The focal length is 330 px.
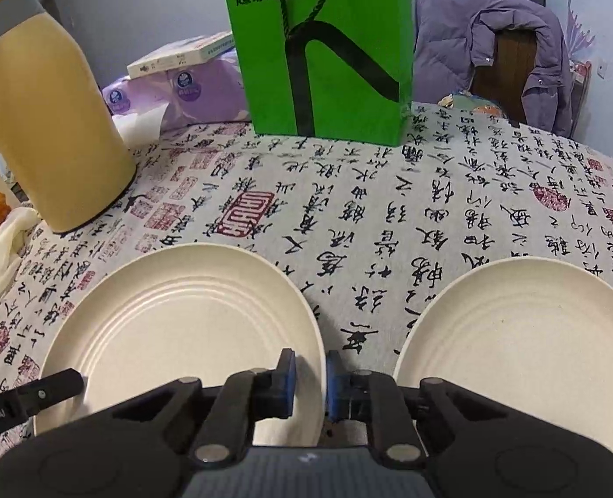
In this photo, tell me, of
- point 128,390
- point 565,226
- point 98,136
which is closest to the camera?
point 128,390

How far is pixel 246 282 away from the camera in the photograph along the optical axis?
0.19m

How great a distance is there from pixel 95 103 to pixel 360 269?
335 mm

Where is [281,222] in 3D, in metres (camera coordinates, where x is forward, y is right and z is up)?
(0.266, -0.020, 0.022)

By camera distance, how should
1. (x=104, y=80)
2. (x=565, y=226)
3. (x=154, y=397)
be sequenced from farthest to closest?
(x=104, y=80), (x=565, y=226), (x=154, y=397)

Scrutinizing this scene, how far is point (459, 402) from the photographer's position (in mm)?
74

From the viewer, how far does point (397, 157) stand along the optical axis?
31.1 cm

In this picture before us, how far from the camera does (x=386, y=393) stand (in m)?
0.08

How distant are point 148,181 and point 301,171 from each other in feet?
0.59

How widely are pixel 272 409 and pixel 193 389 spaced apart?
2.5cm

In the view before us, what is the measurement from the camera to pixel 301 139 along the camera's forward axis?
1.177ft

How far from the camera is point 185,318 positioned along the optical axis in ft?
0.63

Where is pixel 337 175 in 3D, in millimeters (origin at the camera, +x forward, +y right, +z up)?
(294, 28, 68)

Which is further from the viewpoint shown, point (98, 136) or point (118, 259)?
point (98, 136)

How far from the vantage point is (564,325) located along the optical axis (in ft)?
0.55

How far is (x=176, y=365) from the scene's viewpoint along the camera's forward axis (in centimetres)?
17.2

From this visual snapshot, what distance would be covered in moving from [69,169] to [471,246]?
393 millimetres

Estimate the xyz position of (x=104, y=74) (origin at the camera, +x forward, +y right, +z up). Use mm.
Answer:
(2853, -2330, 2099)

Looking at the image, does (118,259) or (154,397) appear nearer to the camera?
(154,397)

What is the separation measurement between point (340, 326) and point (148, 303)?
0.424 feet

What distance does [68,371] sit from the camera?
0.15 m

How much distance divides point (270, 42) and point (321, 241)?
0.719 feet

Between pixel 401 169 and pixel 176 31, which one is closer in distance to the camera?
pixel 401 169
